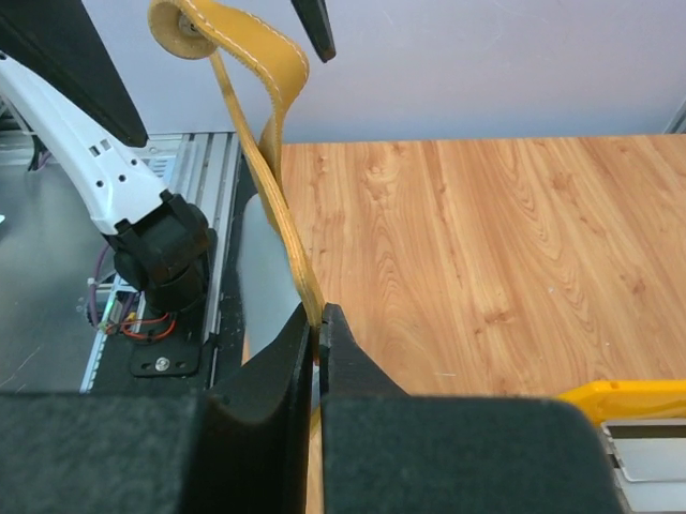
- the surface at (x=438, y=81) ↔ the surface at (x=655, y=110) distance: 0.366 metres
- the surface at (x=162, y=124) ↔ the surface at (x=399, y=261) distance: 0.435 metres
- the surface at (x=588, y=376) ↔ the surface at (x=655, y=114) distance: 0.508 metres
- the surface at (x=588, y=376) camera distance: 0.477 metres
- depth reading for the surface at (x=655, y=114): 0.740 metres
